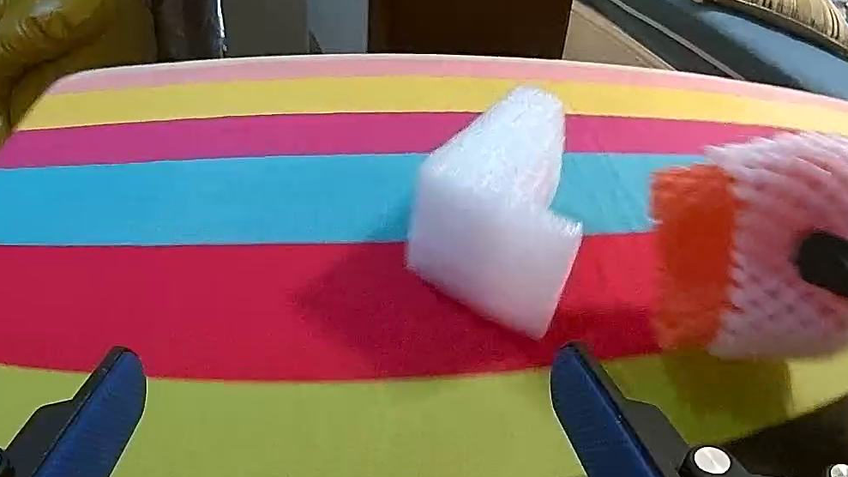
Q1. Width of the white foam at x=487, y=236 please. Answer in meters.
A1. 0.059 m

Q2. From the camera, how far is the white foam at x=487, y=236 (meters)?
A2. 0.174 m

